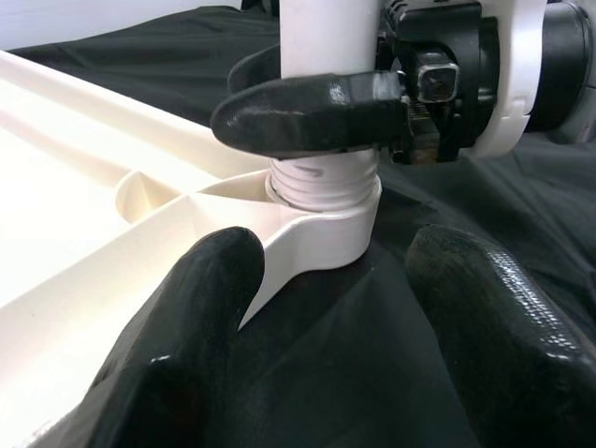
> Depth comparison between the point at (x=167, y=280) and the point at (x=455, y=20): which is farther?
The point at (x=455, y=20), by depth.
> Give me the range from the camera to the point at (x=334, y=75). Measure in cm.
10.3 centimeters.
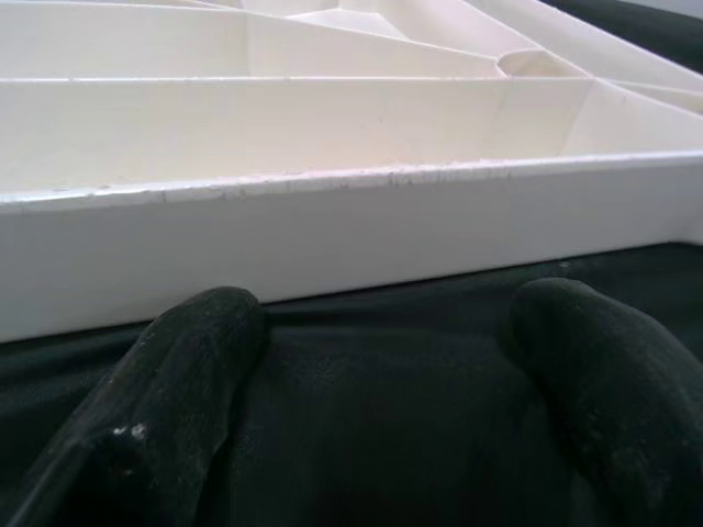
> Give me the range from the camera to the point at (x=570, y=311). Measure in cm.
8.1 centimeters.
